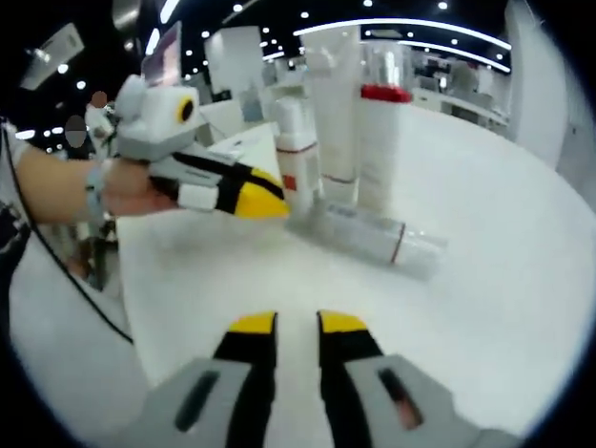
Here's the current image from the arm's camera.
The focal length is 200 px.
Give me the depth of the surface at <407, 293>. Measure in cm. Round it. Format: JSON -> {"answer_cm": 13}
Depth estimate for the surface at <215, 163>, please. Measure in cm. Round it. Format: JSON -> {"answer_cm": 19}
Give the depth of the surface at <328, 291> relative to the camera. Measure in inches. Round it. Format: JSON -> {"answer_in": 6}
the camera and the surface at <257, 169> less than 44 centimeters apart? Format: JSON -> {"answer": true}
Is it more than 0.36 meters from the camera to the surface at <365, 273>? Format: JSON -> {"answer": false}
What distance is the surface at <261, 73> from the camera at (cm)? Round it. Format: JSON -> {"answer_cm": 307}
